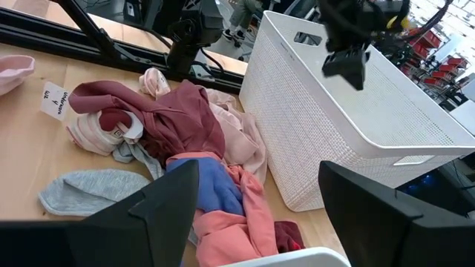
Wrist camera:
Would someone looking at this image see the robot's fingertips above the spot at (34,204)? yes
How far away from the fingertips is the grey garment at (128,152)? 11.4 inches
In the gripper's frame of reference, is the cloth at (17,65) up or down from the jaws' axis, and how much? up 1.1 inches
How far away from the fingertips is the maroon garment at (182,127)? 9.7 inches
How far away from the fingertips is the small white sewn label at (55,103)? 15.0 inches
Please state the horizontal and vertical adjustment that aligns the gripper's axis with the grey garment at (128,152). left 6.6 inches, then down 3.6 inches
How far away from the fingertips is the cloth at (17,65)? 15.5 inches
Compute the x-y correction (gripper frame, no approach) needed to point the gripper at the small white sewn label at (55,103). left 11.1 inches, then down 1.1 inches
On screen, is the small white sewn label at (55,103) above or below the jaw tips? above
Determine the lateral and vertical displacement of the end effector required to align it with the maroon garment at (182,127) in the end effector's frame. left 3.4 inches, then down 2.1 inches
